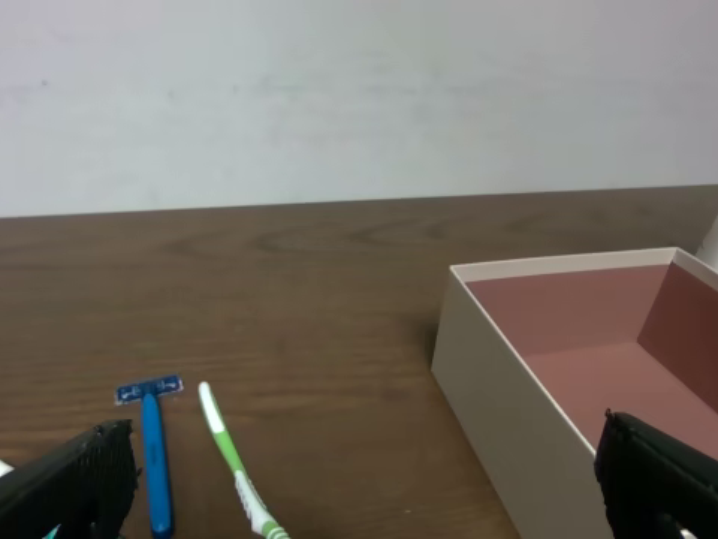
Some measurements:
Report the depth value at the spot at (488,472).
(A) 43.6 centimetres (B) 29.0 centimetres (C) 65.7 centimetres (D) 19.3 centimetres
(B) 29.0 centimetres

From the camera, how far is the spot at (416,219)?
(A) 33.8 centimetres (B) 10.5 centimetres (C) 18.8 centimetres (D) 60.5 centimetres
(D) 60.5 centimetres

How much depth separates the spot at (240,253) from the spot at (516,169)?
(A) 30.2 centimetres (B) 17.8 centimetres (C) 6.2 centimetres (D) 10.5 centimetres
(B) 17.8 centimetres

Which is farther out, the spot at (244,470) or the spot at (676,35)?
(A) the spot at (244,470) (B) the spot at (676,35)
(B) the spot at (676,35)

In this picture, how far from the camera is the spot at (124,244)?
(A) 50.5 centimetres (B) 94.7 centimetres
(A) 50.5 centimetres

Could you work out the distance between the spot at (244,470) and the spot at (240,253)?
(A) 27.0 centimetres (B) 17.0 centimetres
(A) 27.0 centimetres

